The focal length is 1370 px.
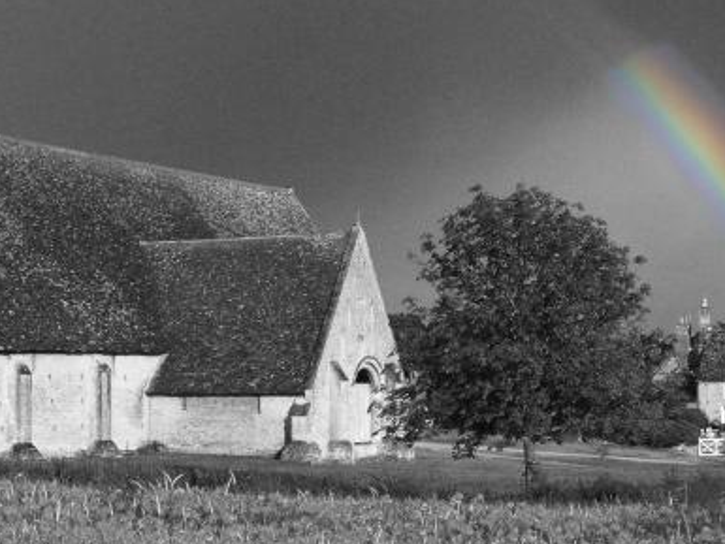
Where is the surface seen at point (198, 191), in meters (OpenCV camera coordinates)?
(-7.54, -3.72, 62.70)

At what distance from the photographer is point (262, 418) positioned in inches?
1832

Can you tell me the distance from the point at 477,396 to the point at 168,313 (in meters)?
18.5

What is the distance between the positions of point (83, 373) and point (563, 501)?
1073 inches

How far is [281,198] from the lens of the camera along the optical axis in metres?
68.1

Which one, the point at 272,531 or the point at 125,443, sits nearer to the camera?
the point at 272,531

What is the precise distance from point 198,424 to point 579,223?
1751 centimetres

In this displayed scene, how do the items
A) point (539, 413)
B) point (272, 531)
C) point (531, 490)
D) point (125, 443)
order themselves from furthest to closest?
point (125, 443)
point (539, 413)
point (531, 490)
point (272, 531)

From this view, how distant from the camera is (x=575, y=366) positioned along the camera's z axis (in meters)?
34.3

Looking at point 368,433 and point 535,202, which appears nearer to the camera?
point 535,202

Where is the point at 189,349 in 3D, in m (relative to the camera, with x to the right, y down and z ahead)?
(-6.29, 2.80, 49.25)

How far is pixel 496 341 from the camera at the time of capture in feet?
115

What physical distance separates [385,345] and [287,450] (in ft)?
28.0

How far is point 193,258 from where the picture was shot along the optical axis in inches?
2079

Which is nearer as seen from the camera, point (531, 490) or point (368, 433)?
point (531, 490)

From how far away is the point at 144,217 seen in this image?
56609 millimetres

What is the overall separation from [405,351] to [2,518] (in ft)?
72.3

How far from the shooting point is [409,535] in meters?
14.7

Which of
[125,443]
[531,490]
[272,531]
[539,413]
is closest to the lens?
[272,531]

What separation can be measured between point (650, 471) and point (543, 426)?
1429 cm

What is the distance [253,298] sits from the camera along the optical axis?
50.3 m

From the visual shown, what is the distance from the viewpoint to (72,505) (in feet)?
56.2

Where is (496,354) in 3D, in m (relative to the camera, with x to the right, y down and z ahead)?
(3.33, 2.08, 34.34)
